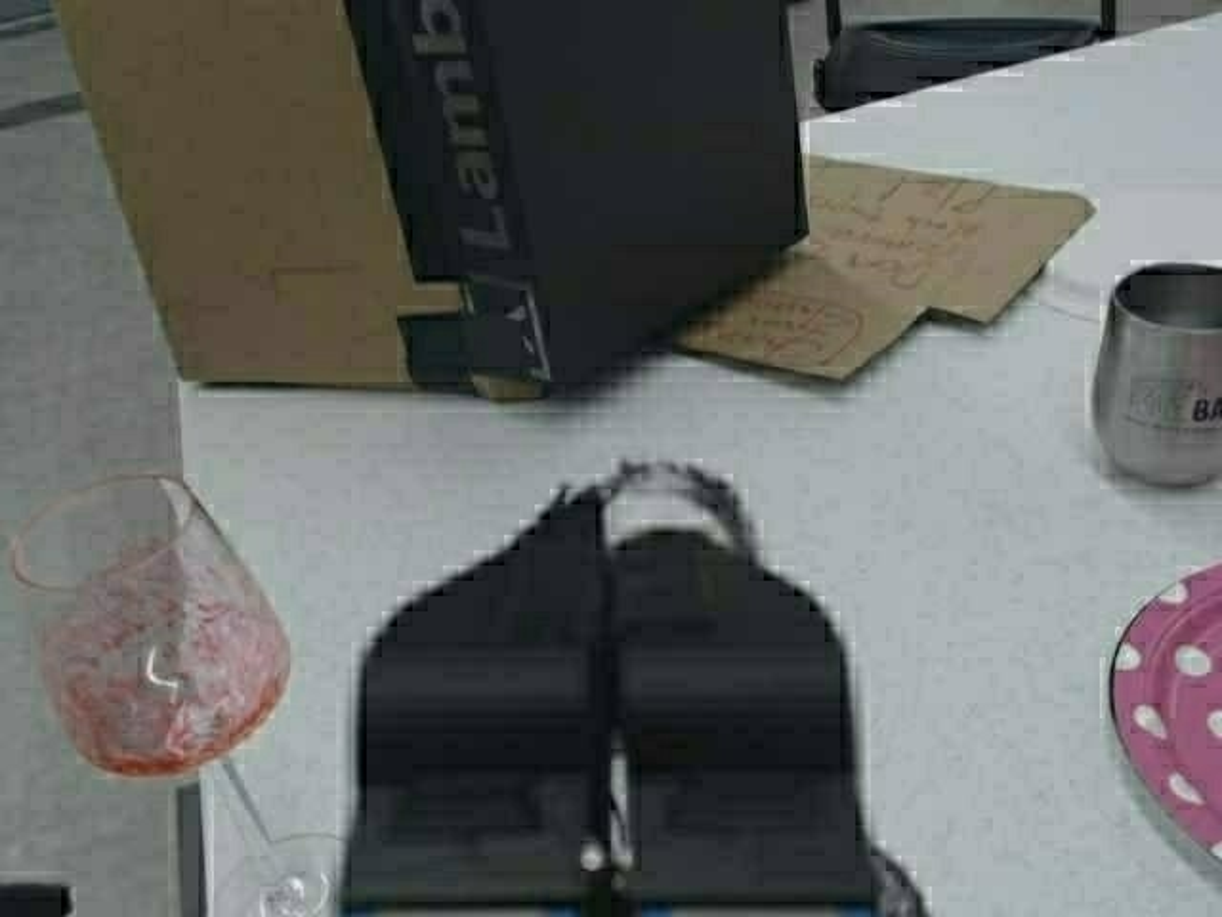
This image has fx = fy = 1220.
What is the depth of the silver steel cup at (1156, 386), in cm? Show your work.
Physical size ≈ 11.9 cm
Edges: (1156, 264), (1156, 484)
Size in the image = 484 − 264 = 220 px
Depth = focal length × physical size / size in the image = 1220 × 11.9 / 220 = 66.0 cm
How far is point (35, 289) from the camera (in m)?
3.022
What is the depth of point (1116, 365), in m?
0.637
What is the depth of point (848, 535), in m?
0.660
